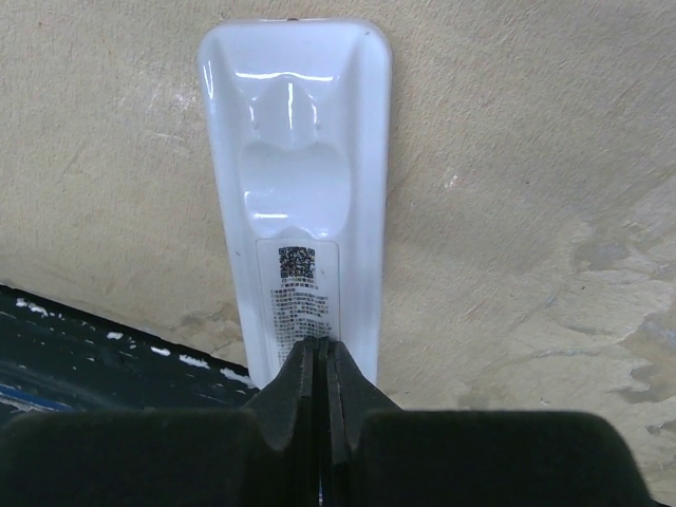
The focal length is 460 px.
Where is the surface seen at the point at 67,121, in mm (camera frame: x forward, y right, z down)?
(143, -86, -42)

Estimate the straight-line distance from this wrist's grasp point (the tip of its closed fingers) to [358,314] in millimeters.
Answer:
15

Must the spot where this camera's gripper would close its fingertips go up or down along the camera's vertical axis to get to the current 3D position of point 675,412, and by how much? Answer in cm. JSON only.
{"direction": "down", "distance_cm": 3.5}

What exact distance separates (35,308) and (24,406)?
0.205 feet

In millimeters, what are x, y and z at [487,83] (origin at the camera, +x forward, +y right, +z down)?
(125, 40, -46)

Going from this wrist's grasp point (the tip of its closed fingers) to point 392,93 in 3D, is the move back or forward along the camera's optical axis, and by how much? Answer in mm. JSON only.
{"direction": "back", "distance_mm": 19}

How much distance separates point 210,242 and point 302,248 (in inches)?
1.80

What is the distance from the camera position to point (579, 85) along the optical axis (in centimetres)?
12.2

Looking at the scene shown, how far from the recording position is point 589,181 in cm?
13.6

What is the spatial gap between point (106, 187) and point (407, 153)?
10.1 cm

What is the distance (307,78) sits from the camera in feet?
0.363

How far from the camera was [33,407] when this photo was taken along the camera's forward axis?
214 millimetres

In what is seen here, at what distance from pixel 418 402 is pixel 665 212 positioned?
0.114 meters

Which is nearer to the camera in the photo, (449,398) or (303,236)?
(303,236)

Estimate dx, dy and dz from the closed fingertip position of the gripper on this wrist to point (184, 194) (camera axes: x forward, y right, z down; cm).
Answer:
(0.5, -4.6, -4.8)

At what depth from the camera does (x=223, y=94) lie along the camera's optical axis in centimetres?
11.5

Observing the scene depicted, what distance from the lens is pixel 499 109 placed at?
0.420 feet

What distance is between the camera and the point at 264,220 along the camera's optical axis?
0.425 ft

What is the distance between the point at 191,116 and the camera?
13.8 centimetres

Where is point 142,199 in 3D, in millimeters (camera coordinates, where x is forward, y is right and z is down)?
(155, -67, -19)

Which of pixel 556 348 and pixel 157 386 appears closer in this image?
pixel 556 348

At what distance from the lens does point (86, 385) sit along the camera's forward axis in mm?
209

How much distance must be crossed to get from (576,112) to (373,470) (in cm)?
12.4

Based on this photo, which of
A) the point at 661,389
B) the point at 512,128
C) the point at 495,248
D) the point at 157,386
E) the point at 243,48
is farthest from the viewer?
the point at 157,386

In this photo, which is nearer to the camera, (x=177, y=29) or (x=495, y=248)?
(x=177, y=29)

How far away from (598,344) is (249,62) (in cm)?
15.2

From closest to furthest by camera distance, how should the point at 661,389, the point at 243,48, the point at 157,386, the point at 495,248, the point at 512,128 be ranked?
1. the point at 243,48
2. the point at 512,128
3. the point at 495,248
4. the point at 661,389
5. the point at 157,386
